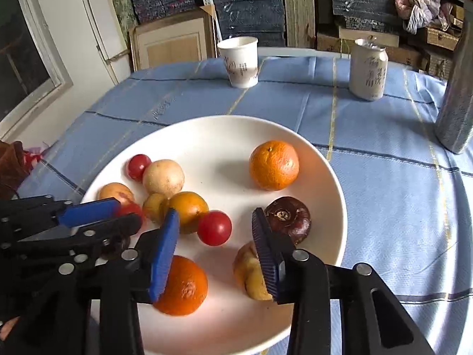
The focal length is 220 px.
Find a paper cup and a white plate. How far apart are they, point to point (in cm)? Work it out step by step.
Paper cup: at (238, 60), depth ≈ 34.5 cm
White plate: at (215, 136), depth ≈ 26.5 cm
Gap in the image plane ≈ 14.5 cm
Depth gap = 34.5 - 26.5 = 8.0 cm
Straight-line distance = √(gap in the image plane² + depth gap²) = √(14.5² + 8.0²) = 16.6 cm
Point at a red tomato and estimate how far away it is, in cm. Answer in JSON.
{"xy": [214, 228], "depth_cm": 14.6}
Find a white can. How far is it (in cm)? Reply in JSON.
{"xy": [367, 68], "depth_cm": 25.1}
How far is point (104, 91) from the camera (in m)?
1.294
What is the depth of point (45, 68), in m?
0.942
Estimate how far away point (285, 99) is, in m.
0.330
